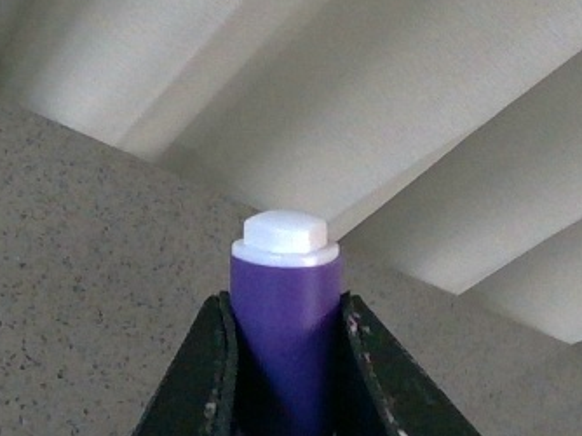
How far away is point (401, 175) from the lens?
43.6cm

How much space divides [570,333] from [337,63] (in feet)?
1.22

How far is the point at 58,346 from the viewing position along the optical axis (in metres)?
0.29

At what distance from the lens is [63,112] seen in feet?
1.23

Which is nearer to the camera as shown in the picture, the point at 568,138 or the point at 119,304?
the point at 119,304

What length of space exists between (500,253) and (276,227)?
1.517ft

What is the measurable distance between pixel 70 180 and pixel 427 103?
7.98 inches

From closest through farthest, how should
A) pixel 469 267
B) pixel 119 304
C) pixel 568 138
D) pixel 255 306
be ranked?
pixel 255 306, pixel 119 304, pixel 568 138, pixel 469 267

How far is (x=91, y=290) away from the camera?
1.058 feet

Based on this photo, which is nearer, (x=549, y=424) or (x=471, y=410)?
(x=471, y=410)

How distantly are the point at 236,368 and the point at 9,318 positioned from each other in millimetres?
232

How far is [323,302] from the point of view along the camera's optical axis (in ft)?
0.30

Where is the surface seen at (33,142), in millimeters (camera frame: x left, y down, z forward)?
(135, -40, 351)

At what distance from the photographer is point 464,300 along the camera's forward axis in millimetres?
576

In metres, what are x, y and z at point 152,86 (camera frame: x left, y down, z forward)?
(0.073, -0.069, 0.357)

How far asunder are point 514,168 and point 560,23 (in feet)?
0.45

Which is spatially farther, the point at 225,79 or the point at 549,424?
the point at 549,424

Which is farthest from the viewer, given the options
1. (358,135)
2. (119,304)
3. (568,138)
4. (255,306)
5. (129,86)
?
(568,138)

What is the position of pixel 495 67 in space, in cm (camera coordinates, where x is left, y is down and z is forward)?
(-10.8, -8.1, 38.0)

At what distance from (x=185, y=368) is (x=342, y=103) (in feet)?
1.13

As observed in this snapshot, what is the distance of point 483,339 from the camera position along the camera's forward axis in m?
0.56

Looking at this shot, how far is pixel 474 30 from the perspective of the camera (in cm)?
37.2

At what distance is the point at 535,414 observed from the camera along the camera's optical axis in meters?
0.54
